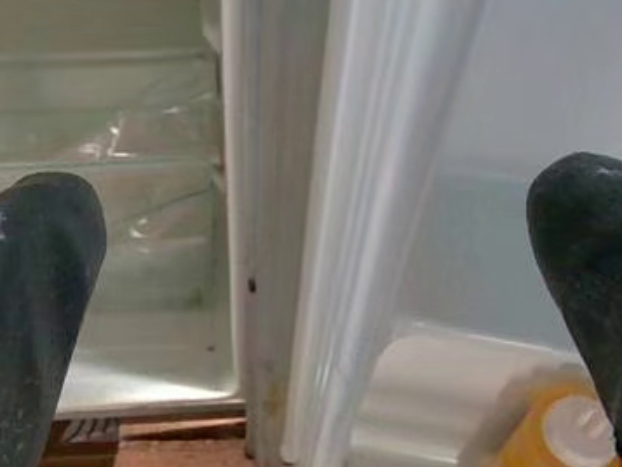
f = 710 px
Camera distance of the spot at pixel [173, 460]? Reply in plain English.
The spot at pixel [173, 460] has a depth from the camera of 64.9 cm.
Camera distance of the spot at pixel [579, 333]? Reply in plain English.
The spot at pixel [579, 333] has a depth from the camera of 9.5 cm.
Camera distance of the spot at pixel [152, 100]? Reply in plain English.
The spot at pixel [152, 100] has a depth from the camera of 54.6 cm.
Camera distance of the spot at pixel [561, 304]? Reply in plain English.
The spot at pixel [561, 304] has a depth from the camera of 9.9 cm.
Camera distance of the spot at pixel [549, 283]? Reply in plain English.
The spot at pixel [549, 283] has a depth from the camera of 10.2 cm.
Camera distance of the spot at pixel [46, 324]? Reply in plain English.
The spot at pixel [46, 324] has a depth from the camera of 7.8 cm.
